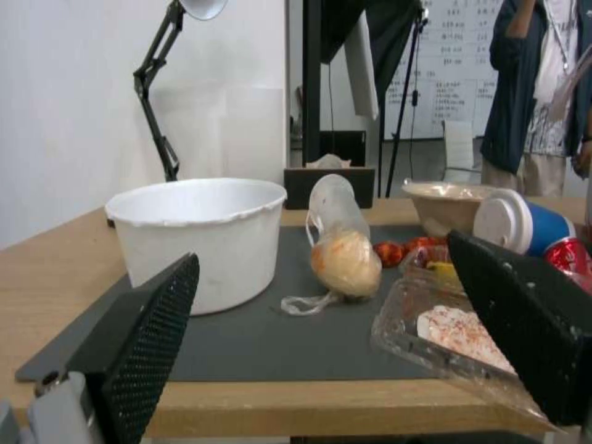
What depth would a depth sensor at the camera report for pixel (97, 357)?
6.7 cm
Measure how far pixel (275, 117) and pixel (340, 216) are from each other.
37.7 cm
Would you say pixel (451, 171) or pixel (342, 102) is farther from the camera?
pixel (342, 102)
